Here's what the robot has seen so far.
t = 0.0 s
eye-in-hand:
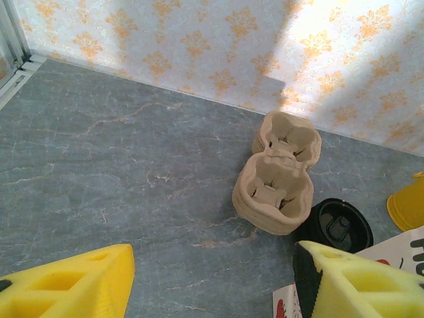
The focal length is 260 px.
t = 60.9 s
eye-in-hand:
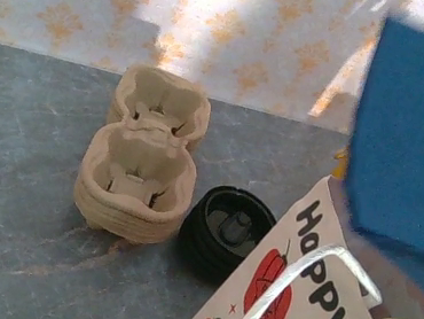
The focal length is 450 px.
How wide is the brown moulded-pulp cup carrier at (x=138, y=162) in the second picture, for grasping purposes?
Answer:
Maybe 0.11 meters.
